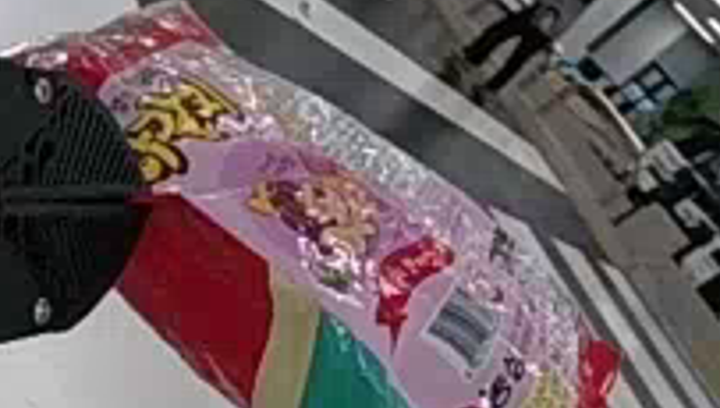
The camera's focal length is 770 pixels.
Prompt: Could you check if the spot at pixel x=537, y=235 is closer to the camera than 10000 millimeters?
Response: yes

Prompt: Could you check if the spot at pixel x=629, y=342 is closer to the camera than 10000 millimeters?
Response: yes

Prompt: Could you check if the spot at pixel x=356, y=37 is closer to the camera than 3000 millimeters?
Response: no

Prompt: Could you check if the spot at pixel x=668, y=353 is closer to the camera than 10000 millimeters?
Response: yes

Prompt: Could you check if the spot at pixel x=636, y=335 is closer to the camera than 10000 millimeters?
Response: yes

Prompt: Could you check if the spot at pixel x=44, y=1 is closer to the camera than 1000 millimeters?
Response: yes

